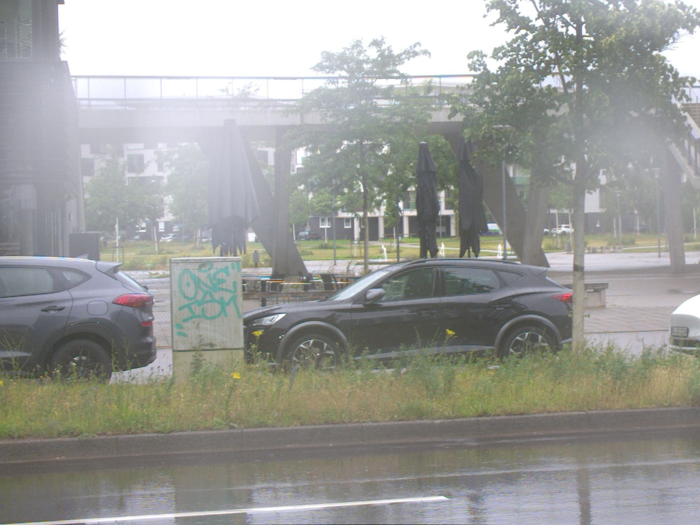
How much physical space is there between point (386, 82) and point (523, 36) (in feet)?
103

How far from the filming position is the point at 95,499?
12190 millimetres

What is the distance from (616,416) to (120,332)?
6.67 m

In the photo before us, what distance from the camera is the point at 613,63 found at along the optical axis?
1555 centimetres

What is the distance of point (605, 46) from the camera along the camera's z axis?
16891 mm

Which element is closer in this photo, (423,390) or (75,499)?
(75,499)

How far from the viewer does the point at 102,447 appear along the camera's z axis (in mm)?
11882

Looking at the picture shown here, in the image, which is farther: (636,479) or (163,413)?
(636,479)

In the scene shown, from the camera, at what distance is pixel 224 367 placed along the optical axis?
16.1 meters

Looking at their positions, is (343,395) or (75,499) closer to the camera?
(75,499)

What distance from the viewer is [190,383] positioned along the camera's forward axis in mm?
15896

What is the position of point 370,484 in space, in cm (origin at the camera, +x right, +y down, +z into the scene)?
(18, 185, 1258)

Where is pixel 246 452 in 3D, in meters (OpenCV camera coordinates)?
(-0.83, 1.51, 12.00)

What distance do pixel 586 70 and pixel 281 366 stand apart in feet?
14.3

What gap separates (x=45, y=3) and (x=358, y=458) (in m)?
20.9

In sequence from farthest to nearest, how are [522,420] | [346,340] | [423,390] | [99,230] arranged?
[99,230] → [346,340] → [423,390] → [522,420]

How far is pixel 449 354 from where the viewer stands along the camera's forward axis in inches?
611

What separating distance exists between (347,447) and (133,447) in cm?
172

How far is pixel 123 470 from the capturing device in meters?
11.9

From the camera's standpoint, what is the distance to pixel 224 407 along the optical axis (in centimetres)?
1295

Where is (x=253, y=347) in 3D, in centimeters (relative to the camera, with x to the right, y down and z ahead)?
(-103, 91, 1615)

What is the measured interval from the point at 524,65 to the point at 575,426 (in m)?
5.04

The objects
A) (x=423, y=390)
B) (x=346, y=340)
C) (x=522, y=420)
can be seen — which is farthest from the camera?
(x=346, y=340)
